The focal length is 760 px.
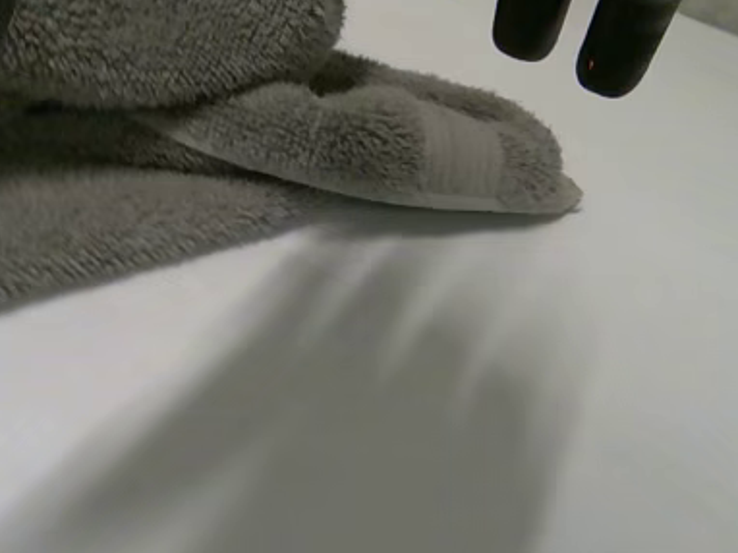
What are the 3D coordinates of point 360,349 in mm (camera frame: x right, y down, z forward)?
(-3, 21, 223)

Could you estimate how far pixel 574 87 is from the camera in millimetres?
438

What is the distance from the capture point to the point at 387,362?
8.74 inches

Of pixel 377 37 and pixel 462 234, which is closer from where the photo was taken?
pixel 462 234

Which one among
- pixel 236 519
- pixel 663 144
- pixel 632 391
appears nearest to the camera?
pixel 236 519

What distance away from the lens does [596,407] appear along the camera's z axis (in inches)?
9.06

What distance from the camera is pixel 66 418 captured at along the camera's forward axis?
0.18 metres

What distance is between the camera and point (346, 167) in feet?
0.88

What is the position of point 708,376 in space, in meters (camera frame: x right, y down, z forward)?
(0.109, 0.032, 0.257)

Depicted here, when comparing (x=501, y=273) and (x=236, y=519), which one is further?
(x=501, y=273)

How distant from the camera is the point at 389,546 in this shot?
179 millimetres

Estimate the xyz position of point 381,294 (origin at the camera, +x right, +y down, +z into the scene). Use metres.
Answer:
(0.004, 0.006, 0.243)

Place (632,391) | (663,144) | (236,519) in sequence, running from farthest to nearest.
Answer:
(663,144)
(632,391)
(236,519)

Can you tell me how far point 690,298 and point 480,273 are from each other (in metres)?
0.08

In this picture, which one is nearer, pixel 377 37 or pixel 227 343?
pixel 227 343

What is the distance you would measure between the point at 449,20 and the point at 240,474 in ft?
1.21

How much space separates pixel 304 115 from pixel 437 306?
0.263 feet

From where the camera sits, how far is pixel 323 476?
0.19 m

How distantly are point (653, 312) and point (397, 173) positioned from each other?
0.334 ft

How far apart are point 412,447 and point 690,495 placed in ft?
0.26

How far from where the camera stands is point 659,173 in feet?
1.22

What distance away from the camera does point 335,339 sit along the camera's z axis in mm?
225

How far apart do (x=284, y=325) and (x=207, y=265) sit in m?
0.03
